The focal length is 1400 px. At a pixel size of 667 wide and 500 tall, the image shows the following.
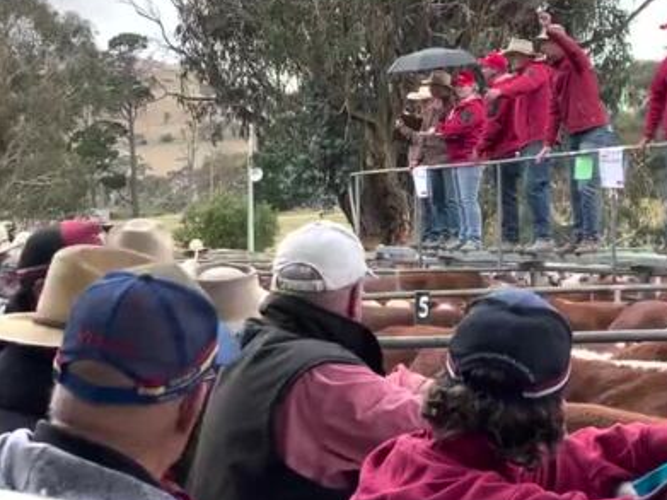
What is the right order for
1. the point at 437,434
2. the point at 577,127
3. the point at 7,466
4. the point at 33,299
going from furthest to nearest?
the point at 577,127
the point at 33,299
the point at 437,434
the point at 7,466

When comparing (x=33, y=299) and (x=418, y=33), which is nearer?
(x=33, y=299)

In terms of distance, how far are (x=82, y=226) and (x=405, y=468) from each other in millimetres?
2630

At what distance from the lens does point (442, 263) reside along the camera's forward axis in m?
15.3

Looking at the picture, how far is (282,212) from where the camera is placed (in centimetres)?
4420

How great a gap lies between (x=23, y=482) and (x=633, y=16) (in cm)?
2999

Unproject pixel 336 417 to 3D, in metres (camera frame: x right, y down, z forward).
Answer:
(0.01, 0.42, 3.51)

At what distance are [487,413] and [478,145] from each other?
37.6 ft

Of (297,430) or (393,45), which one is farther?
(393,45)

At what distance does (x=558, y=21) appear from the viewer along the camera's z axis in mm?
30323

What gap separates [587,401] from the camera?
7.23 m

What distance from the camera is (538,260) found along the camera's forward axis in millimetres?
12843

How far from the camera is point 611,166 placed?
11.1 meters

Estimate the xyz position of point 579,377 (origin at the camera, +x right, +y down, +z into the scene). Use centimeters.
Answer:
(131, 68, 743)

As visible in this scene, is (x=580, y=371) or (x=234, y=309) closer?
(x=234, y=309)

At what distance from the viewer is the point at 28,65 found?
52.2 meters

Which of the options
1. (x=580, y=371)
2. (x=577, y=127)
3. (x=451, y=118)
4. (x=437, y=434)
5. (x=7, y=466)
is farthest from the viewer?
(x=451, y=118)

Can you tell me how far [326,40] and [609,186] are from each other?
58.1 feet

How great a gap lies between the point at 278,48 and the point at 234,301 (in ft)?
79.4

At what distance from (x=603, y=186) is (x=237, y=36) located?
19.9 metres

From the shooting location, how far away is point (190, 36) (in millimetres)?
31377

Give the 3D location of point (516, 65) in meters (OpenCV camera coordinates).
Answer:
(1.74, -1.76, 13.36)

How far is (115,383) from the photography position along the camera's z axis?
2.38 meters
